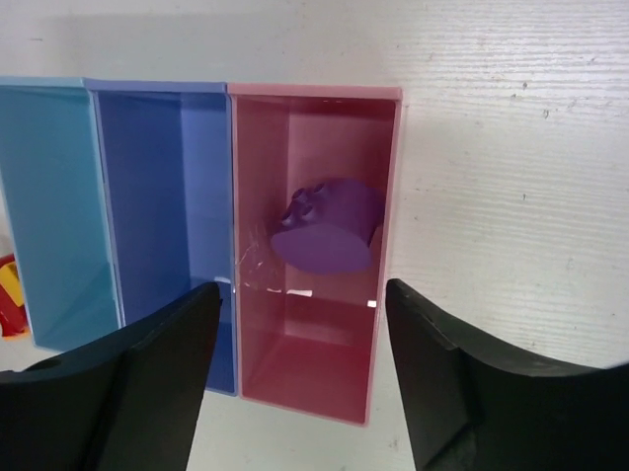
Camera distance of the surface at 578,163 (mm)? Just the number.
204
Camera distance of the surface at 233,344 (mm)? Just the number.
209
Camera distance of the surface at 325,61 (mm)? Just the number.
223
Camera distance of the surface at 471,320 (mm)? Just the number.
245
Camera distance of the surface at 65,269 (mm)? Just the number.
269
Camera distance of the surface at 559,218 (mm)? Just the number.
215
